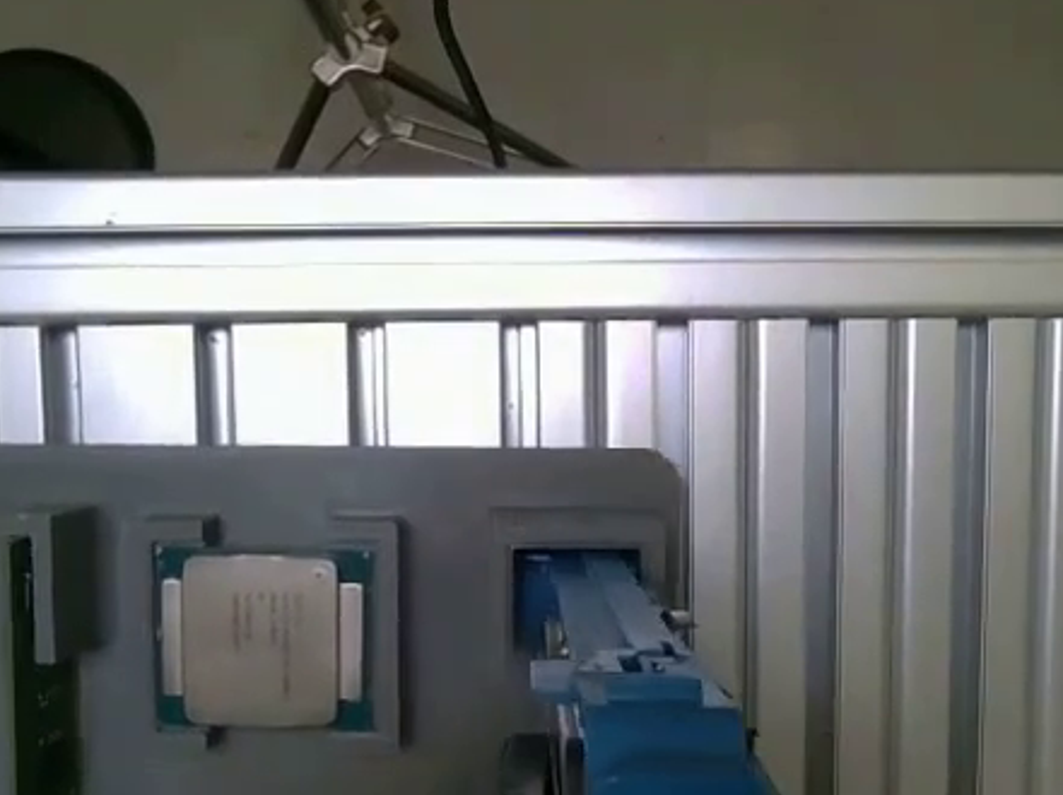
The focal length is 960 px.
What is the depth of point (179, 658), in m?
0.235
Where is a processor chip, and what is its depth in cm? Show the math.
Location: (256, 613)
Edges: (259, 555), (259, 726)
Size in pixels = 726 − 555 = 171 px
Physical size ≈ 4.2 cm
Depth = focal length × physical size / size in pixels = 960 × 4.2 / 171 = 23.6 cm
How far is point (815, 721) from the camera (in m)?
0.262
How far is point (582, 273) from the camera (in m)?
0.257
